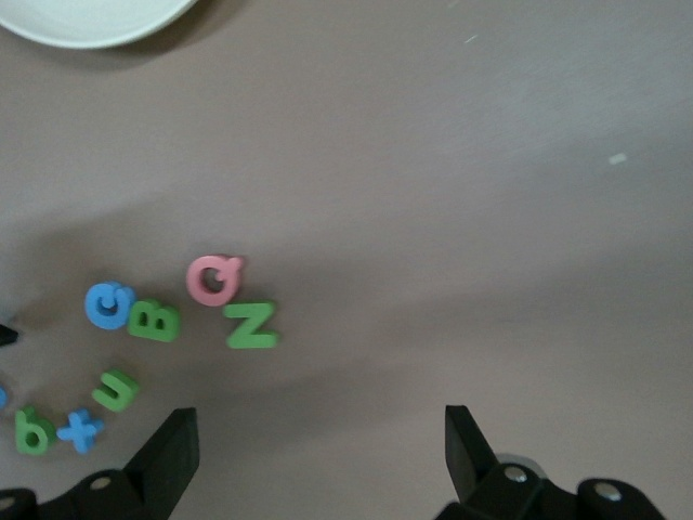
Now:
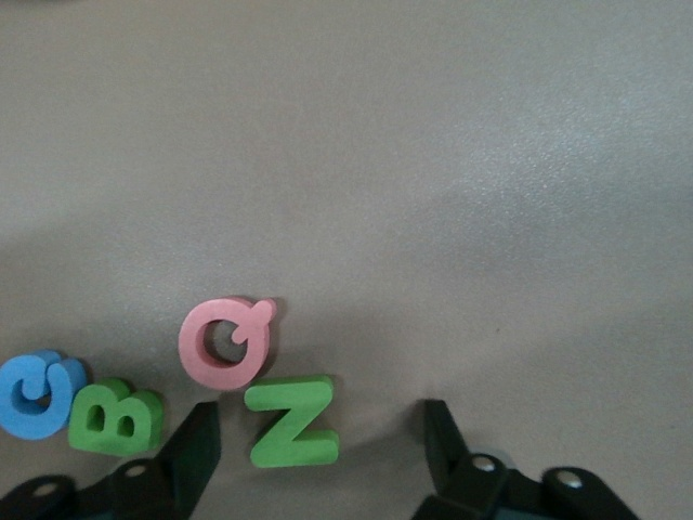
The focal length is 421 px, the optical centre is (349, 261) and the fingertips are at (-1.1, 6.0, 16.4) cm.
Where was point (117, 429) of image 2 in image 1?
[155, 325]
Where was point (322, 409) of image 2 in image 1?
[267, 318]
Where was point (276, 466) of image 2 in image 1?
[240, 347]
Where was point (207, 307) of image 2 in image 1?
[202, 260]
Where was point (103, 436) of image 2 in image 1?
[147, 328]
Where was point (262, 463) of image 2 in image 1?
[232, 344]
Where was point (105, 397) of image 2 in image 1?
[147, 307]
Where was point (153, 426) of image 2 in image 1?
[174, 325]
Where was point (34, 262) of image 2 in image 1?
[103, 231]
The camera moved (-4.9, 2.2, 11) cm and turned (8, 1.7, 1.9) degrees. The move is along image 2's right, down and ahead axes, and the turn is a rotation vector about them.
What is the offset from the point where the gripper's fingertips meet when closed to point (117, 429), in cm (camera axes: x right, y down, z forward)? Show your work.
Same point in image 1: (155, 325)
Lens distortion: small
Without the rotation = (155, 325) rotated by (-8, -1.7, -1.9) degrees = (136, 395)
Disparity in y = 395 - 429 = -34 px
Pixels from centre = 395 - 261 = 134 px
Depth = (focal length × move down - pixels from centre × move ahead) / disparity = (421 × 2.2 - 134 × 11) / (-34) = (926.2 - 1474) / (-34) = -547.8 / (-34) = 16.1 cm
Right of the camera = (x - centre x) × depth / focal length = (117 - 349) × 16.1 / 421 = -8.9 cm
Down from the camera = (y - centre y) × depth / focal length = (429 - 261) × 16.1 / 421 = 6.4 cm
Offset = (right, down, depth) - fingertips = (-8.9, 6.4, 16.1) - (-1.1, 6.0, 16.4) = (-7.8, 0.4, -0.3) cm
If I closed now, would that point be between the fingertips? no
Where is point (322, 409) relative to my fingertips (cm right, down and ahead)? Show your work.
Same point in image 1: (267, 318)
Lens distortion: small
Without the rotation = (267, 318) rotated by (-8, -1.7, -1.9) degrees = (254, 383)
Disparity in x = 254 - 322 = -68 px
Pixels from centre = 254 - 349 = -95 px
Depth = (focal length × move right - pixels from centre × move ahead) / disparity = (421 × (-4.9) - (-95) × 11) / (-68) = (-2062.9 - (-1045)) / (-68) = -1017.9 / (-68) = 15.0 cm
Right of the camera = (x - centre x) × depth / focal length = (322 - 349) × 15.0 / 421 = -1.0 cm
Down from the camera = (y - centre y) × depth / focal length = (409 - 261) × 15.0 / 421 = 5.3 cm
Offset = (right, down, depth) - fingertips = (-1.0, 5.3, 15.0) - (-1.1, 6.0, 16.4) = (0.1, -0.7, -1.4) cm
If I closed now, would that point be between the fingertips? yes
